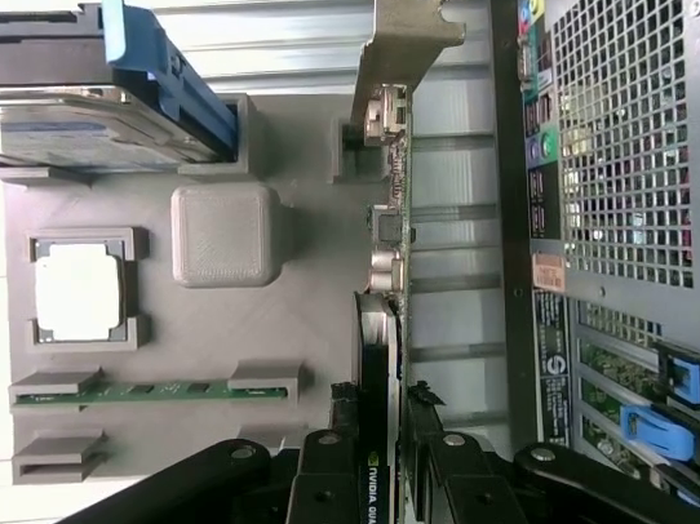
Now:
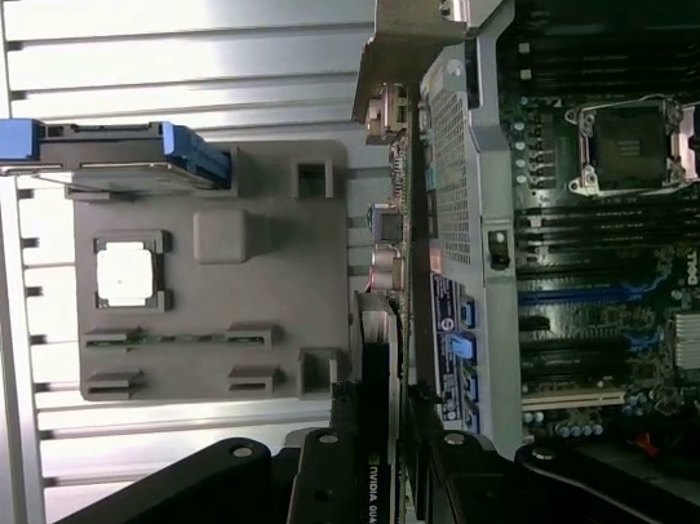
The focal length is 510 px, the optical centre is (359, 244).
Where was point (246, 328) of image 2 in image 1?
[260, 374]
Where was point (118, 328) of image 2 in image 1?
[68, 372]
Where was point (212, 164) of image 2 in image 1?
[208, 115]
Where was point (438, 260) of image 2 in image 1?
[559, 272]
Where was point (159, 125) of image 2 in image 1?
[98, 9]
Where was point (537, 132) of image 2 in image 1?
hidden
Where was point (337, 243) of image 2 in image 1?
hidden
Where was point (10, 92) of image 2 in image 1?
out of view
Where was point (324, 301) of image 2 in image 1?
hidden
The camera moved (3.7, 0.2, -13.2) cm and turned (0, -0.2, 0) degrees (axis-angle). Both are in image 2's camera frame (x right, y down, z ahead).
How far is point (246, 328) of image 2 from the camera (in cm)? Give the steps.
Same point in image 1: (260, 374)
Lens distortion: small
Without the rotation = (260, 374) rotated by (0, 0.2, 0) degrees = (262, 374)
Disparity in y = 374 − 328 = 46 px
Pixels from centre = 374 − 244 = 130 px
Depth = (focal length × move down − pixels from centre × move ahead) ÷ disparity = (510 × 0.2 − 130 × (-13.2)) ÷ 46 = (102 − (-1716)) ÷ 46 = 1818 ÷ 46 = 39.5 cm
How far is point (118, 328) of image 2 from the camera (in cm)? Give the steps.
Same point in image 1: (68, 372)
Lens distortion: small
Without the rotation = (68, 372) rotated by (0, 0.2, 0) degrees = (70, 372)
Disparity in x = 70 − 118 = -48 px
Pixels from centre = 70 − 359 = -289 px
Depth = (focal length × move right − pixels from centre × move ahead) ÷ disparity = (510 × 3.7 − (-289) × (-13.2)) ÷ (-48) = (1887 − 3814.8) ÷ (-48) = -1927.8 ÷ (-48) = 40.2 cm
